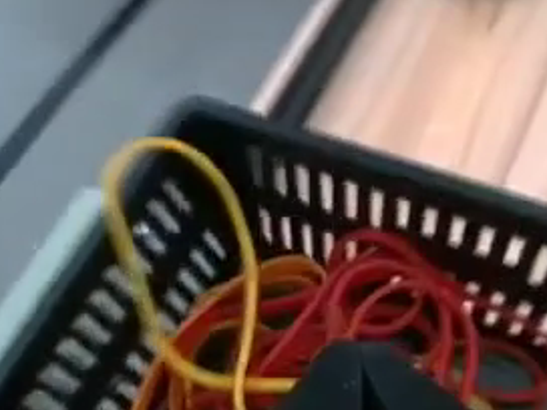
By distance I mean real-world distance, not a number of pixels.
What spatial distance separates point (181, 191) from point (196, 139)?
14 mm

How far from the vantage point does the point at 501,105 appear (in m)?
0.416

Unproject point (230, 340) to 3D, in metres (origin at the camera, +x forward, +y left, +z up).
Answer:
(0.186, 0.012, -0.039)

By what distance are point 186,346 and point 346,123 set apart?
27.6 cm

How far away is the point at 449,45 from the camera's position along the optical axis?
45.2cm

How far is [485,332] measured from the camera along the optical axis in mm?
169

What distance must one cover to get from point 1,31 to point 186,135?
1.945 metres

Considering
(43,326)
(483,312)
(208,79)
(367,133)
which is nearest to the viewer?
(43,326)

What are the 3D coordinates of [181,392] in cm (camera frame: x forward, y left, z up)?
(17.1, 2.4, -5.0)

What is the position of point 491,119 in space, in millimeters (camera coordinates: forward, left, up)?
(412, -138, 53)

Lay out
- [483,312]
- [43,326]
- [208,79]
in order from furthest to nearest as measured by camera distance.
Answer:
[208,79], [483,312], [43,326]

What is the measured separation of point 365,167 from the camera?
15.5 cm

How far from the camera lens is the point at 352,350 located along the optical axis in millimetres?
98

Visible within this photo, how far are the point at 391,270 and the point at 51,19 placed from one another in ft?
6.333

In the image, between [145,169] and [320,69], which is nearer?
[145,169]

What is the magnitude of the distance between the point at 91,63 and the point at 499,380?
174.6 cm

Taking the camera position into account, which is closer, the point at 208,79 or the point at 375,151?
the point at 375,151

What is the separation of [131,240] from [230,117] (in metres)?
0.040

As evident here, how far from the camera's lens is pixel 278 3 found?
1.786m

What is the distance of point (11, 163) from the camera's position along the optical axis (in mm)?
1620

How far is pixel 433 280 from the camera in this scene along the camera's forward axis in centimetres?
16.3

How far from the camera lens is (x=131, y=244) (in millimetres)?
165
